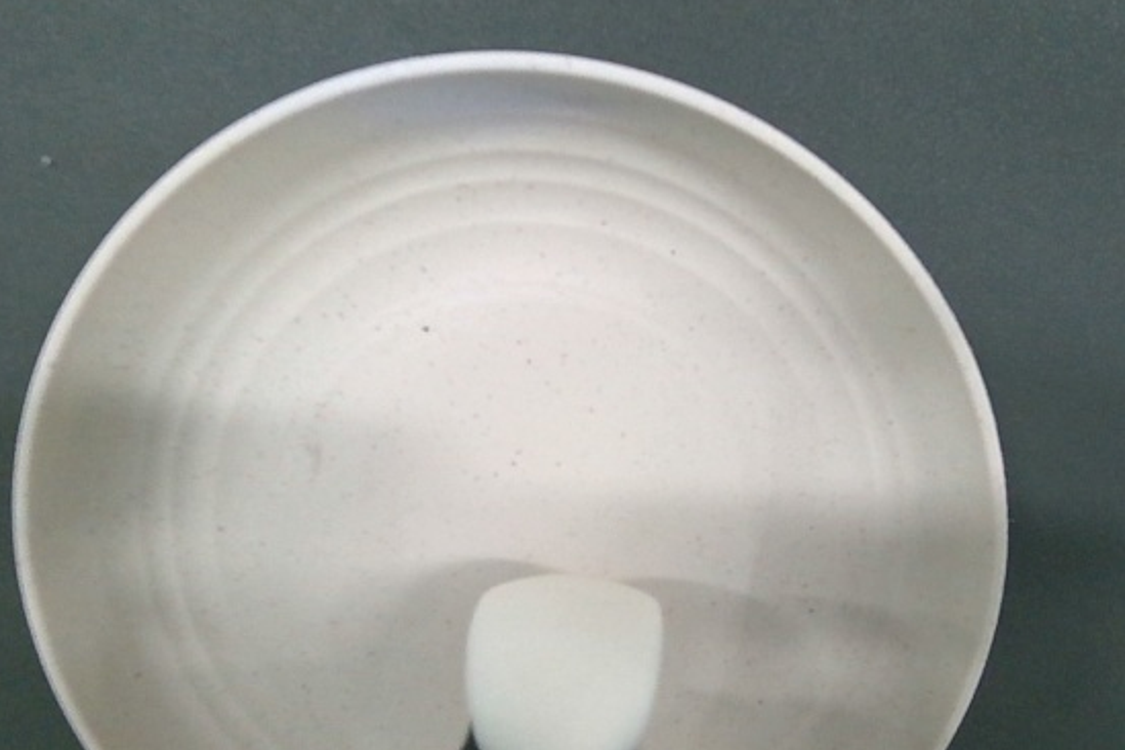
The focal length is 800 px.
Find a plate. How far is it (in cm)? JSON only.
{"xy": [474, 320], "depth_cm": 17.2}
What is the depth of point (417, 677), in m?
0.190
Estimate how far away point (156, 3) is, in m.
0.160
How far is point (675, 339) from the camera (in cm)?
17.4
